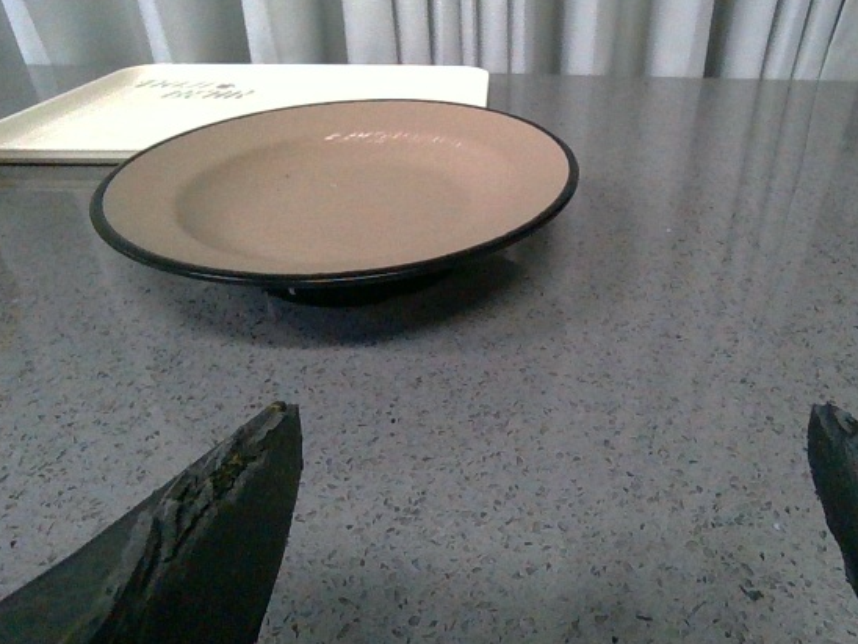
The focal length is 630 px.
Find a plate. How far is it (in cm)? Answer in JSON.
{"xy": [338, 195], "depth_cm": 35.0}
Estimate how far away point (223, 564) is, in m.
0.076
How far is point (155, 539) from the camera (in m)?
0.067
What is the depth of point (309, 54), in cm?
71.6
